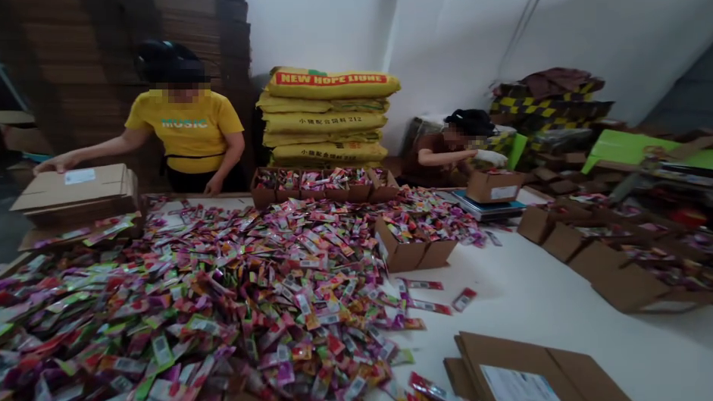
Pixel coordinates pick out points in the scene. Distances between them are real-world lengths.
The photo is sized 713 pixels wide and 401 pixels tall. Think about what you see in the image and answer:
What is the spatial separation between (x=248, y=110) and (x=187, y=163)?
3.078ft

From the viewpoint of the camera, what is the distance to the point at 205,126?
879mm

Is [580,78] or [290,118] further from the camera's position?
[580,78]

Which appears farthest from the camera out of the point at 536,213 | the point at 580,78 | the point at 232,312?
the point at 580,78

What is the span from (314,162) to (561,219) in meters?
1.51

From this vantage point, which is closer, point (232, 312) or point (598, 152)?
point (232, 312)

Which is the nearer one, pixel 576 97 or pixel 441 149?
pixel 441 149

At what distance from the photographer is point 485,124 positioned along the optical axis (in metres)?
1.25

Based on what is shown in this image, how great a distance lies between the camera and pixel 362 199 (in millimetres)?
1166

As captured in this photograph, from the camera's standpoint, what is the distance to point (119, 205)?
71.0 centimetres

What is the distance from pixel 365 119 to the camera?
1.65m

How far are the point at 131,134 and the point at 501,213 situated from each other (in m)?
1.82

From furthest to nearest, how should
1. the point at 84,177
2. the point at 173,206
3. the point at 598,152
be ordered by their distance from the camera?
the point at 598,152 → the point at 173,206 → the point at 84,177

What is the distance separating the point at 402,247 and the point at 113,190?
0.99 metres

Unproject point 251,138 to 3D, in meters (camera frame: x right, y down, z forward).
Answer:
(-0.907, -0.707, 1.863)

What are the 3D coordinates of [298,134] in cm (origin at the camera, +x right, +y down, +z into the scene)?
(-42.3, -64.3, 162.8)

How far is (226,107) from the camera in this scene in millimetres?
893

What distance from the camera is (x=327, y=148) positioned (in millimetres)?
1708

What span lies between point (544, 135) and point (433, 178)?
2425mm

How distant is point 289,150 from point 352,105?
25.34 inches

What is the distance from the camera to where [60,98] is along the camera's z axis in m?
1.02

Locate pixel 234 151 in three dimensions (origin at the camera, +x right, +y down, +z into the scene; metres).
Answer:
(-0.570, -0.303, 1.011)

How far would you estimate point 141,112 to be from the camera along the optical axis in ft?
2.64
